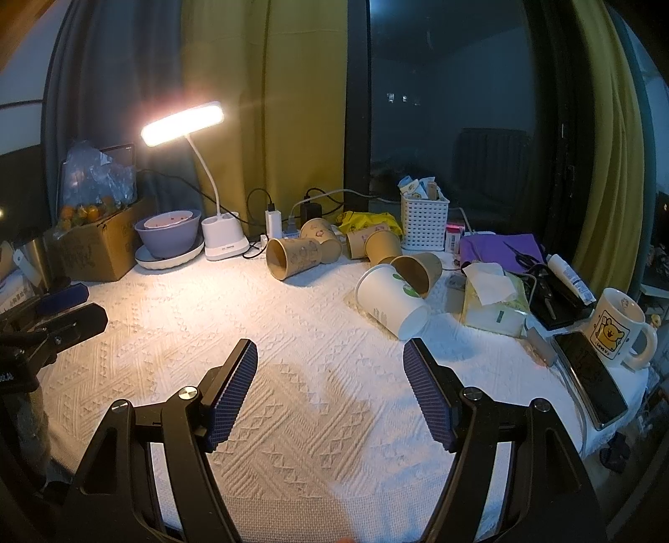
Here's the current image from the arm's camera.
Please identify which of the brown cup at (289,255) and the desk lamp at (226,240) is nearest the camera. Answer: the brown cup
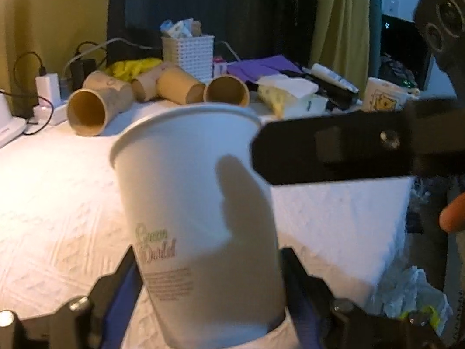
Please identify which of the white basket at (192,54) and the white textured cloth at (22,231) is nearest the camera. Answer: the white textured cloth
